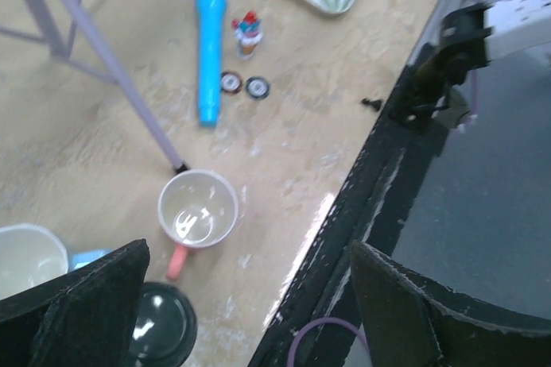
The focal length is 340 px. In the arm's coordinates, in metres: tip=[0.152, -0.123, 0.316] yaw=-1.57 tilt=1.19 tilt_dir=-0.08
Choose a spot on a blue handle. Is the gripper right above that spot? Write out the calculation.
Blue handle: at (207, 65)
Spot straight below the gripper: (206, 291)
Error right in the image ≈ -0.022 m
Error up in the image ≈ 0.308 m
Image right, in the arm's axes = (cos(yaw), sin(yaw)) = (cos(-1.57), sin(-1.57)) = (0.001, -1.000)
Image up, in the arm's axes = (-sin(yaw), cos(yaw)) = (1.000, 0.001)
Move = error right · image right + error up · image up = -0.022 · (0.001, -1.000) + 0.308 · (1.000, 0.001) = (0.308, 0.022) m
Target = tip + move = (0.152, -0.123) + (0.308, 0.022) = (0.460, -0.101) m
Length of the move = √(0.308² + 0.022²) = 0.309 m
Lined up (within 0.02 m)? 0.309 ≥ 0.02, so no
